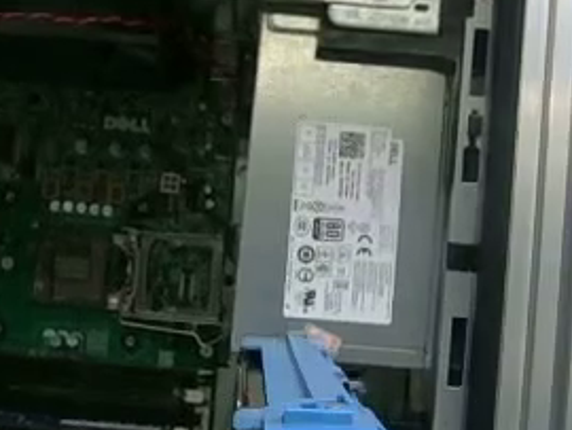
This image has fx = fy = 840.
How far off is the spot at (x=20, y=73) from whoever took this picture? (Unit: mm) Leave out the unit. 405
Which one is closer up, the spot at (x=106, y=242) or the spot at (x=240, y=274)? spot at (x=240, y=274)
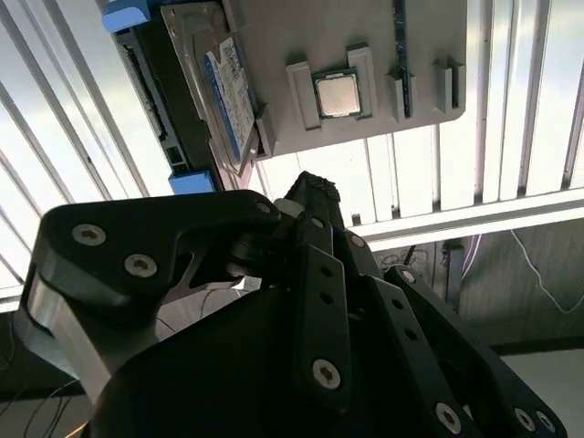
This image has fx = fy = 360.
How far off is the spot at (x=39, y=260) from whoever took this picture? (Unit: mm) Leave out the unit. 69
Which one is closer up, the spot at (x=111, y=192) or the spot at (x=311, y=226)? spot at (x=311, y=226)
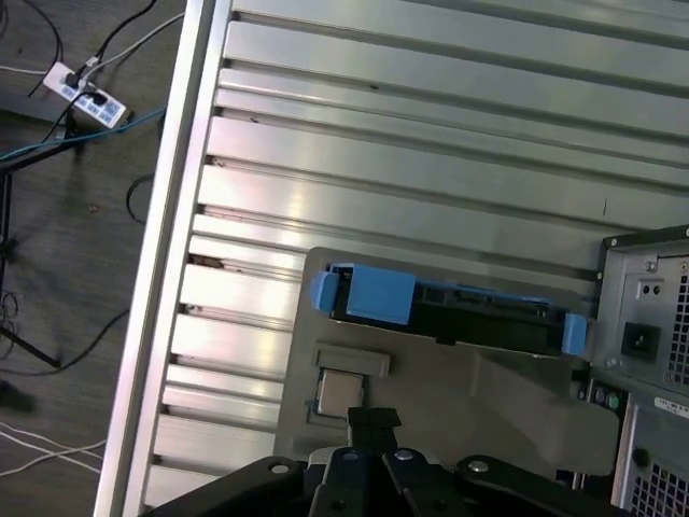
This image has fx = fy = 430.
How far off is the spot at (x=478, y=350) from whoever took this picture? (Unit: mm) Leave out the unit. 326
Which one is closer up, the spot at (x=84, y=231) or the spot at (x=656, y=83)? spot at (x=656, y=83)
